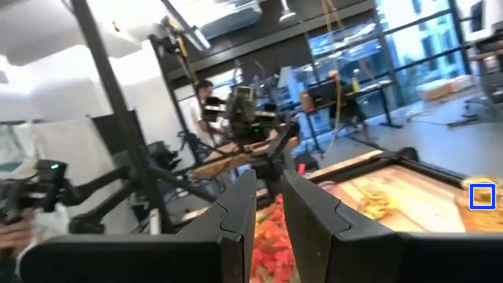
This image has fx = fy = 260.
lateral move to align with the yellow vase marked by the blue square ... 29.6cm to the right
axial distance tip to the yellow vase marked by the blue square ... 19.1cm
